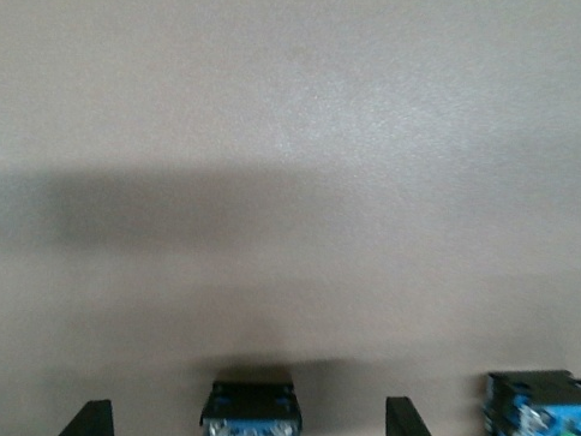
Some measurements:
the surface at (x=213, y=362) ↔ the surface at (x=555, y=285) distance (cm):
13.3
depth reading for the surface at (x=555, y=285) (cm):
17.6
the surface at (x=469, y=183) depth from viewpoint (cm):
17.0
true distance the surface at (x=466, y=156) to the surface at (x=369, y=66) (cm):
4.8
